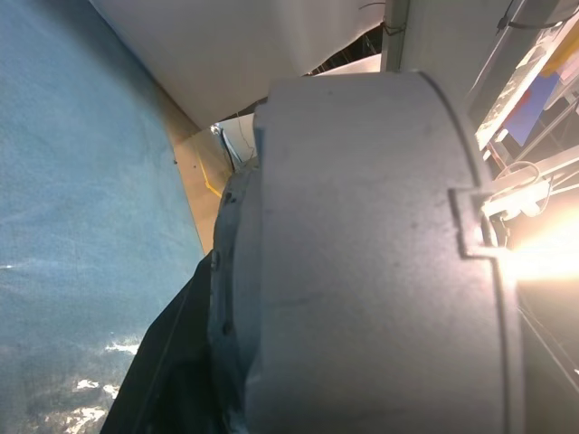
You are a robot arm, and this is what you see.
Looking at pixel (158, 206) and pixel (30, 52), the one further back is pixel (158, 206).
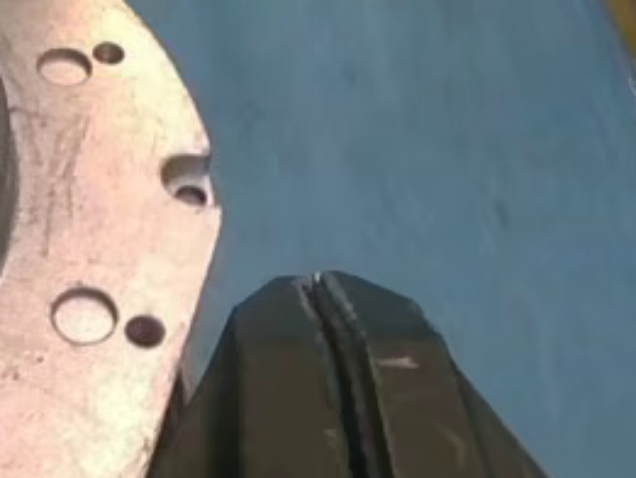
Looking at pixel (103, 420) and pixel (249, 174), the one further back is pixel (249, 174).
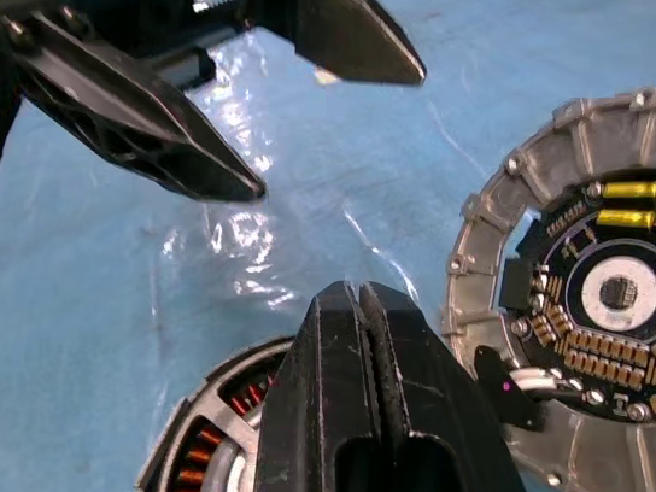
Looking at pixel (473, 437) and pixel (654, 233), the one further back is pixel (654, 233).
